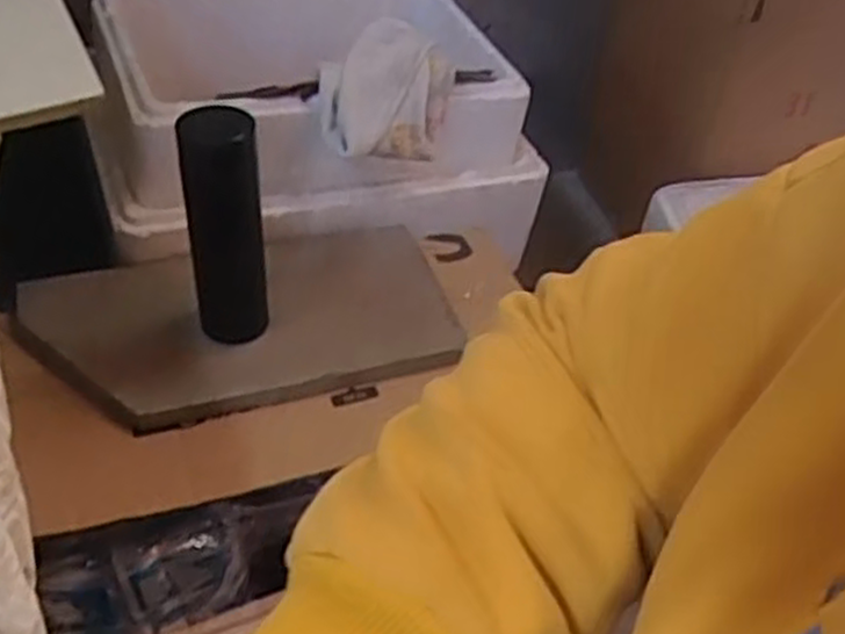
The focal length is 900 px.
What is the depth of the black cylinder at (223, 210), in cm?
76.2
